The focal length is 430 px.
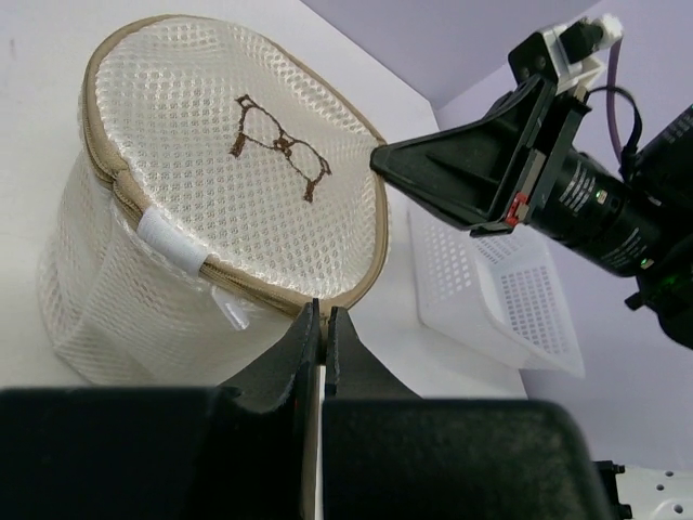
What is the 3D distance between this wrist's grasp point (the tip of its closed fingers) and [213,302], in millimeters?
41

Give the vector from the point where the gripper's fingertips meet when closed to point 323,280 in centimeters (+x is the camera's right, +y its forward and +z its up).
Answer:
(-0.3, 2.5, 1.1)

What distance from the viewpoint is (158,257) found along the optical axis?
0.467 ft

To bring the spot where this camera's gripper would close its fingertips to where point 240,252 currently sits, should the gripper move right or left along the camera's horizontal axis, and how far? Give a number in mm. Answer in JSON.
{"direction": "left", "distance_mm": 32}

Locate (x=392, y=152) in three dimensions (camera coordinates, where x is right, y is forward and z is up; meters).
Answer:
(0.029, 0.257, 0.067)

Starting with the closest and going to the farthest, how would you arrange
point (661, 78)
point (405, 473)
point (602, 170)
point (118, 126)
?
point (405, 473), point (118, 126), point (602, 170), point (661, 78)

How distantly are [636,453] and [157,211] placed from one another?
80.4 centimetres

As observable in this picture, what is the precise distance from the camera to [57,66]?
0.307m

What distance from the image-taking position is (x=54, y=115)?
29.2 cm

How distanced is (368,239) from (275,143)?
64 millimetres

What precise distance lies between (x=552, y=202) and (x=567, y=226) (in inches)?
0.92

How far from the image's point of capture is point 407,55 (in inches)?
31.59

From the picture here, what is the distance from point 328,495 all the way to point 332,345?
75 mm

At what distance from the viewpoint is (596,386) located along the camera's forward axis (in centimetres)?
70.7

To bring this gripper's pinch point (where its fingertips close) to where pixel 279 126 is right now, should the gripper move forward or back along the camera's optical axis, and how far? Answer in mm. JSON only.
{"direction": "forward", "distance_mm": 52}

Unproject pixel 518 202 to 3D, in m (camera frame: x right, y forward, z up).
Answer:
(0.102, 0.249, 0.036)

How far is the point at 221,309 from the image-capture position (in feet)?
0.494

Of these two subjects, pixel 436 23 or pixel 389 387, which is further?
pixel 436 23

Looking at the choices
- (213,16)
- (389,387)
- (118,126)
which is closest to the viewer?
(389,387)

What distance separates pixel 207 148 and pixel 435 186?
0.145 metres

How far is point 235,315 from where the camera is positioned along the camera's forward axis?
151 mm

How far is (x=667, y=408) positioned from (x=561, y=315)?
7.80 inches

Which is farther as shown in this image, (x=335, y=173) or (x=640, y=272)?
(x=640, y=272)

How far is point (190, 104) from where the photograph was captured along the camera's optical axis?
170 mm

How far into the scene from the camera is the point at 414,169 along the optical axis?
10.21 inches

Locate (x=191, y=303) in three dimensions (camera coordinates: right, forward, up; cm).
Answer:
(-5.6, 15.4, -1.5)
